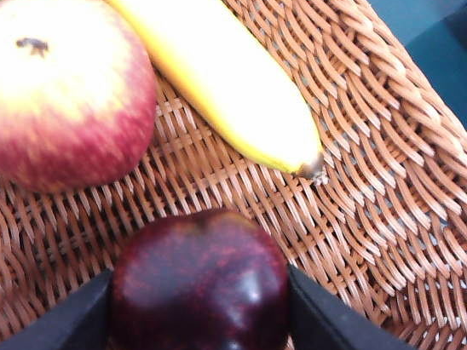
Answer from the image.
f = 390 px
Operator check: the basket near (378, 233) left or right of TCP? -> Right.
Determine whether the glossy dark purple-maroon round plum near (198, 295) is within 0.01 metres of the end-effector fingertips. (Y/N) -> N.
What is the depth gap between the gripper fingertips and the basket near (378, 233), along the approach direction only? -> 4 centimetres.
